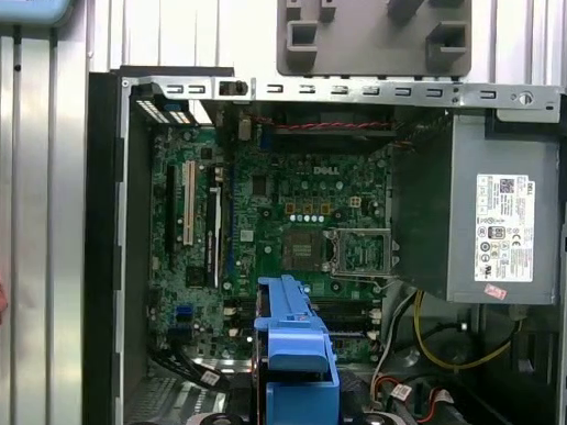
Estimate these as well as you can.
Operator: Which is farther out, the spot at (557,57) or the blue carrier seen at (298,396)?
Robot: The spot at (557,57)
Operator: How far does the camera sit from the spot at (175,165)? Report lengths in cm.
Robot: 45.2 centimeters
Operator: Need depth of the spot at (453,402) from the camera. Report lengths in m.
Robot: 0.399 meters
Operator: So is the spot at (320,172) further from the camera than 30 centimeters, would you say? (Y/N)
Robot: Y
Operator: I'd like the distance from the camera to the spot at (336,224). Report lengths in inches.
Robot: 18.0 inches
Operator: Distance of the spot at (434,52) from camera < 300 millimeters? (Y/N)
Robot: N
